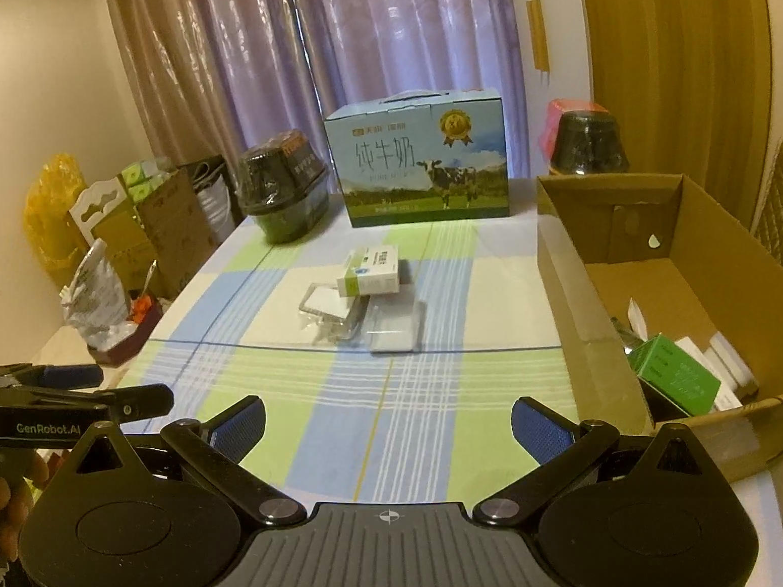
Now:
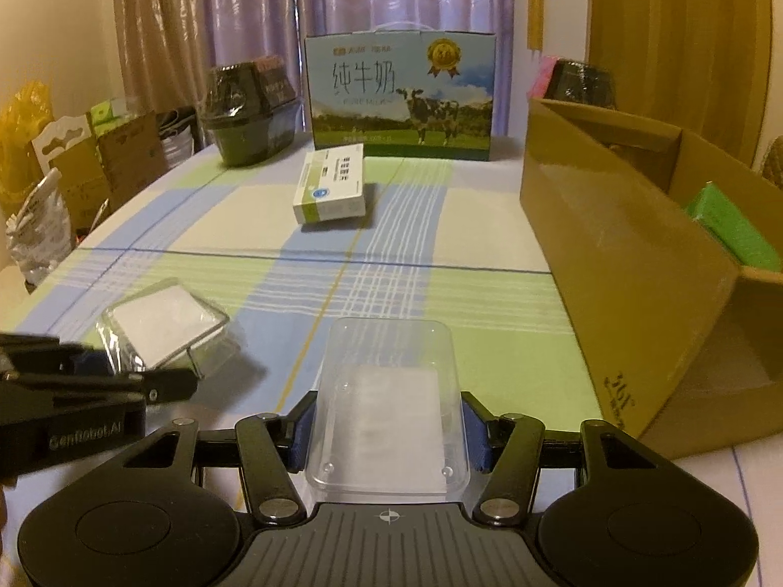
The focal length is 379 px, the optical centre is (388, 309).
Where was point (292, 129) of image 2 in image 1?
[325, 196]
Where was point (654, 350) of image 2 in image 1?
hidden
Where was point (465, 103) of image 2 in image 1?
[481, 167]
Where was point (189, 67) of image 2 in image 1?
[211, 119]
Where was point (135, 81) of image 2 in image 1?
[160, 136]
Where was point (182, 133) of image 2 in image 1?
[215, 184]
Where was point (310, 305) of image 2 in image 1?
[370, 398]
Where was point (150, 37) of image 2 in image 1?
[166, 92]
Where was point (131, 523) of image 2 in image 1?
on the gripper
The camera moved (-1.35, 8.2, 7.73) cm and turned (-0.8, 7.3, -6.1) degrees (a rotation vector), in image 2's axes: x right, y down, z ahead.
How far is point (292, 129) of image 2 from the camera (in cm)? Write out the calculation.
Match in image 1: (325, 196)
Lens distortion: too large to triangulate
Depth by eye ≈ 61.1 cm
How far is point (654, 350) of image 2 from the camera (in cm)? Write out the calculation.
Match in image 1: hidden, so can't triangulate
Depth by eye ≈ 14.2 cm
